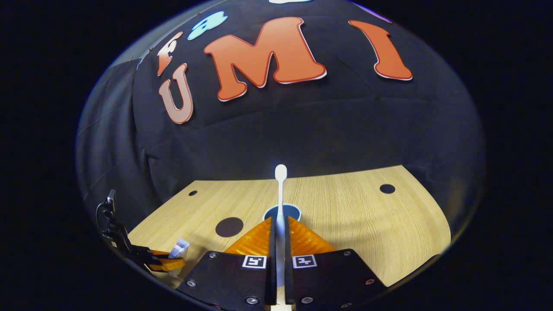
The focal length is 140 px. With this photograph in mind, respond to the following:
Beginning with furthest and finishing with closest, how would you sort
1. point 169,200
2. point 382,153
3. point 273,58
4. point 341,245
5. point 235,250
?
point 169,200, point 382,153, point 273,58, point 341,245, point 235,250

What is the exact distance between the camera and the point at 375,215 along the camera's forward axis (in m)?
0.257

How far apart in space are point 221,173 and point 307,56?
2.199 feet

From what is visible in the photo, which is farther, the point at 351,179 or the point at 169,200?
the point at 169,200

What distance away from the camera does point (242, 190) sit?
560 millimetres

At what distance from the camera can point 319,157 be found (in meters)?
0.475

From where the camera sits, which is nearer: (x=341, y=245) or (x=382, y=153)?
(x=341, y=245)

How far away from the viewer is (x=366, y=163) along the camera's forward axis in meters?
0.437

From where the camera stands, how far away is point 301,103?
37.9cm

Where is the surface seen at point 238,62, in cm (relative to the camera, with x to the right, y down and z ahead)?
(-12.6, -35.7, 32.7)

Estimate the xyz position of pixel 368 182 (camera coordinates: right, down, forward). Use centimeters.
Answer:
(31.3, 8.6, 39.6)

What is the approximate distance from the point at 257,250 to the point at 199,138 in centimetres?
61.9

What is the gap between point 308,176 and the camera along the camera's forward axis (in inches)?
21.38

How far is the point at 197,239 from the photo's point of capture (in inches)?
11.53

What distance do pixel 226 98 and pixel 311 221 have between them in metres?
0.511

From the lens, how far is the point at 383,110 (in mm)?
307

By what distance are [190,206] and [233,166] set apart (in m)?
0.293

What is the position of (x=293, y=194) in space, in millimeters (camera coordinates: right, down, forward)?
(54, 133, 462)

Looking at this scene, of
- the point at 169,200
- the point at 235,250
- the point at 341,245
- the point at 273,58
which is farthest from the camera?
the point at 169,200

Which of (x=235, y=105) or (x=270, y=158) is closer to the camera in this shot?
(x=235, y=105)

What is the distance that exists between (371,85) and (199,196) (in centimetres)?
83.5

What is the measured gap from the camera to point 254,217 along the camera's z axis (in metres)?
0.378

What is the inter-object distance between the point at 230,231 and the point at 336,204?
1.027 feet
